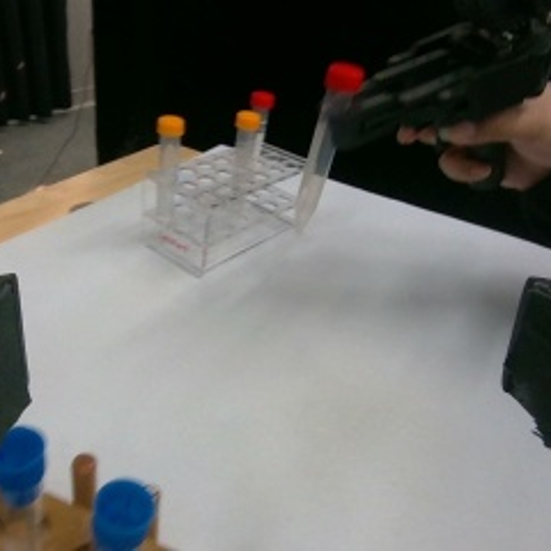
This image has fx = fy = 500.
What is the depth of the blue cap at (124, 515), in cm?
13.3
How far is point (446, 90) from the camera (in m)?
0.29
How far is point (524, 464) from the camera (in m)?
0.31
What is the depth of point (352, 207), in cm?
59.4
